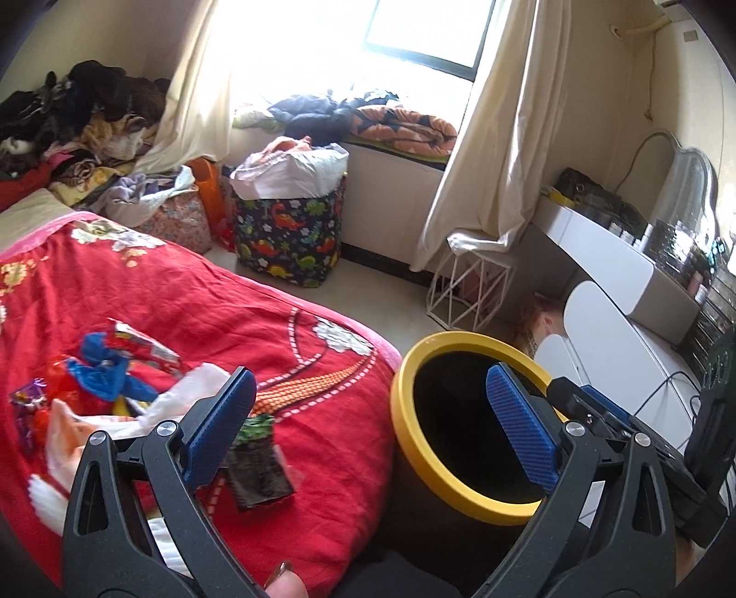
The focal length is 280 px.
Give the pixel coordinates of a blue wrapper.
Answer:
(106, 373)

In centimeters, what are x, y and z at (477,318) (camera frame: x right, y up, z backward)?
(55.2, -13.0, -135.0)

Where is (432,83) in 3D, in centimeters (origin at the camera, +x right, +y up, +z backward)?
(47.2, 151.3, -160.6)

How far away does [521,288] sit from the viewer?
1.36 meters

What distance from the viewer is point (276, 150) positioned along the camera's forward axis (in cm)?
104.9

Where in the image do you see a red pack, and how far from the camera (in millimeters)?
(143, 350), 182 millimeters

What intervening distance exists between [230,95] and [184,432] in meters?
1.77

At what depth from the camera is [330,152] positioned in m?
1.14

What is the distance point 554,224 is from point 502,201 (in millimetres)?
250

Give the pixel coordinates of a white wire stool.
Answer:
[469, 290]

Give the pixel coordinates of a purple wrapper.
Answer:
[28, 405]

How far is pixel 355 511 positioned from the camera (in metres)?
0.18

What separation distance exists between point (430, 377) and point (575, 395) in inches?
9.43

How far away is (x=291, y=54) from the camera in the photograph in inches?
58.05

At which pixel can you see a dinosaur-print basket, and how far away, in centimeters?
[290, 235], 113.3 centimeters

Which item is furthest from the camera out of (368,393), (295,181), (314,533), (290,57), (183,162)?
(290,57)

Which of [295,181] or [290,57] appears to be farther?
[290,57]

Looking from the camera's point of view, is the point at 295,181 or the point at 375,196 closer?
the point at 295,181

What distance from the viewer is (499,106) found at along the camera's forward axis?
940mm

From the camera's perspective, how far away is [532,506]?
0.566ft

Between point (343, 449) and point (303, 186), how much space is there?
1004mm

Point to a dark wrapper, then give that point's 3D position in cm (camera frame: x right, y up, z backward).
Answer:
(260, 474), at (-7.2, -12.3, -15.3)

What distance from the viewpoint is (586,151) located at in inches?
39.62
